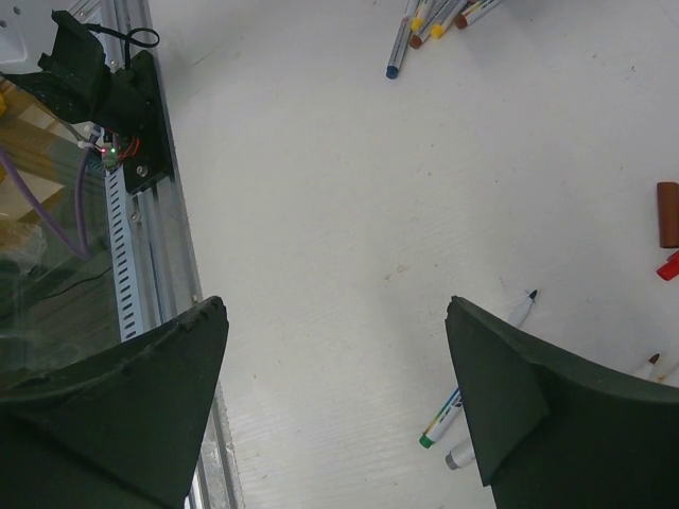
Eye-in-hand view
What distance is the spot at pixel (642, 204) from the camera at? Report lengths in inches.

Approximately 10.7 in.

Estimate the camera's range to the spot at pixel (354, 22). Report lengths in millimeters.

Maybe 407 mm.

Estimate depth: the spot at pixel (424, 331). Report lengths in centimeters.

About 31.5 cm from the camera.

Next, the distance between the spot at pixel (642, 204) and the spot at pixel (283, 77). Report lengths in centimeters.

My estimate is 34.2 cm.

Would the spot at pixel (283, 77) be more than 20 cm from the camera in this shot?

yes

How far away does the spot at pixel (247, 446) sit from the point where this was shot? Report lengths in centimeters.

36.2 cm or so.

